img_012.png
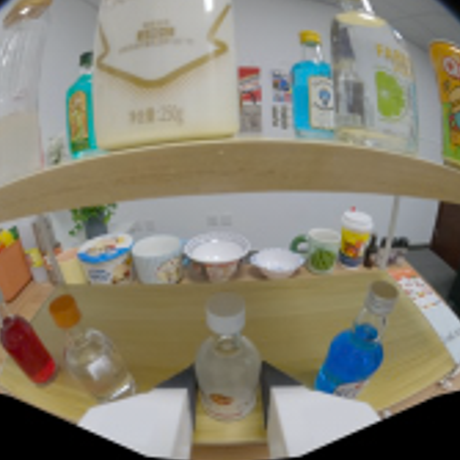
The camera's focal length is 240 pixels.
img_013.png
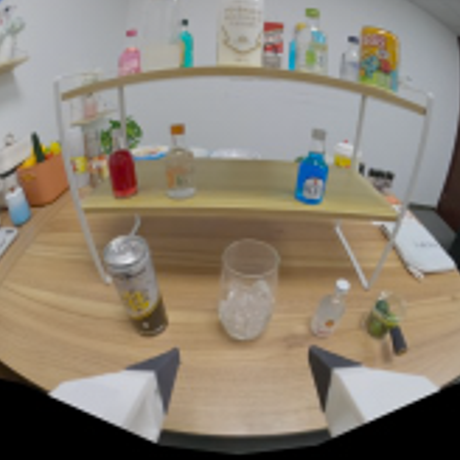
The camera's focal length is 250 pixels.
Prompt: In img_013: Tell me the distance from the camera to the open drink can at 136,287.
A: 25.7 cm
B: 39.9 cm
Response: A

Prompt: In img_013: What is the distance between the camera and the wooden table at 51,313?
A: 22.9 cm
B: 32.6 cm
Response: B

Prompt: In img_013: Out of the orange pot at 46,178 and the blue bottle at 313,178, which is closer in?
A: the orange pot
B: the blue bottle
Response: B

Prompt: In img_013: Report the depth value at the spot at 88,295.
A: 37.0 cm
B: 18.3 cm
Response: A

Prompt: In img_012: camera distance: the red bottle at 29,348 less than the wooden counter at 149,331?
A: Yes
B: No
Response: A

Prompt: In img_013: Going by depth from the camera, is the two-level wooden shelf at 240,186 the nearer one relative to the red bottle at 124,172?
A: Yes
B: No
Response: B

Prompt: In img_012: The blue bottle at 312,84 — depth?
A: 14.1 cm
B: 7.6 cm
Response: A

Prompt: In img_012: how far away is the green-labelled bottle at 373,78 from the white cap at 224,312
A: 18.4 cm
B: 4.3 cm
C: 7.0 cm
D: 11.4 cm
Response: D

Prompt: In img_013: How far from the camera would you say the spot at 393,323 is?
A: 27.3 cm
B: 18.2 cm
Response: A

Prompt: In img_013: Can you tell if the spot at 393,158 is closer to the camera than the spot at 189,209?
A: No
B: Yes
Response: A

